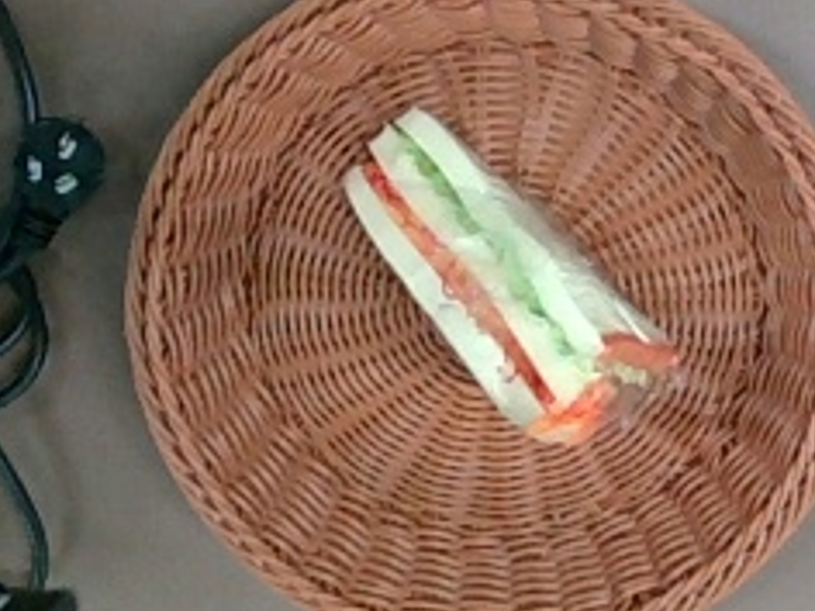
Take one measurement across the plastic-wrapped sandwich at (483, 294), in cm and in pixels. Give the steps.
Physical span: about 5.8 cm
Edges: (444, 334), (551, 227)
Span in the image = sqrt((551 - 444)^2 + (334 - 227)^2) = 151 px
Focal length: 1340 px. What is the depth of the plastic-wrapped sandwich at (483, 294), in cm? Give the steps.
Depth = focal length * physical span / span in the image = 1340 * 5.8 / 151 = 51.5 cm
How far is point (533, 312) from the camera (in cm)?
48.3
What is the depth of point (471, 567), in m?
0.583
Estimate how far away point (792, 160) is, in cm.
51.3
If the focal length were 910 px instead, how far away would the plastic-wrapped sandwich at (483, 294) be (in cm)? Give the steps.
Depth = focal length * physical span / span in the image = 910 * 5.8 / 151 = 35.0 cm
